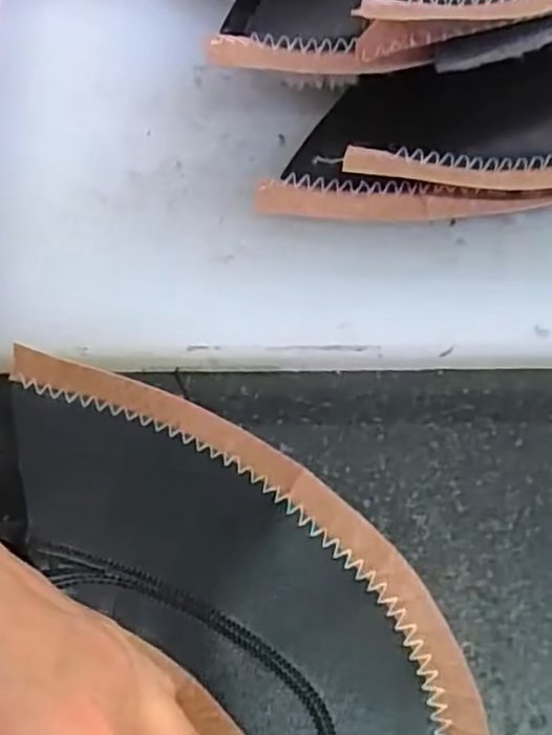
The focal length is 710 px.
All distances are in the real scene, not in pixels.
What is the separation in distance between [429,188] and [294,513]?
14.4 centimetres

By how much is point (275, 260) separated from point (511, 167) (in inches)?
4.02

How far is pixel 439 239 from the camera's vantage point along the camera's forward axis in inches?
11.99

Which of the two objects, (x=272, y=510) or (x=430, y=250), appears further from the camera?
(x=430, y=250)

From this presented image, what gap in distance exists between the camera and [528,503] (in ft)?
0.960

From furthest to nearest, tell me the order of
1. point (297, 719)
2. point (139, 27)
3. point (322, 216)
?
point (139, 27), point (322, 216), point (297, 719)

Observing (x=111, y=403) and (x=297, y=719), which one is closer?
(x=297, y=719)

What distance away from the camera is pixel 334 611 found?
0.849 ft

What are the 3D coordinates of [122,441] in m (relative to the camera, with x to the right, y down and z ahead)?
(-0.060, 0.029, 0.272)

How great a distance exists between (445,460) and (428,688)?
88 millimetres

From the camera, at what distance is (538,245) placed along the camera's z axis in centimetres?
31.2

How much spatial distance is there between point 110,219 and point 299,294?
0.087 metres

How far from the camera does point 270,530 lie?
0.264 m

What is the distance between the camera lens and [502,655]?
26.9cm

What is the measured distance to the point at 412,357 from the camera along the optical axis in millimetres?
295

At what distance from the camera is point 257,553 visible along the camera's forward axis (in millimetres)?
262

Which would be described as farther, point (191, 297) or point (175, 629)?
point (191, 297)

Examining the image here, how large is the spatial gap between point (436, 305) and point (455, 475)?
0.228 feet

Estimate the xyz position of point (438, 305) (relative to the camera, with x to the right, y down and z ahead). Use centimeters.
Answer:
(6.6, -2.6, 29.6)

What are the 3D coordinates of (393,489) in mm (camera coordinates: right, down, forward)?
(46, 49, 289)

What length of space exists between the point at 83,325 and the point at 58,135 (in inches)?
3.77

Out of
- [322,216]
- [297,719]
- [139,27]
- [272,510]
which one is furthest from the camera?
[139,27]

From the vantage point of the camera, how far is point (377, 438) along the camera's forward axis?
297 mm
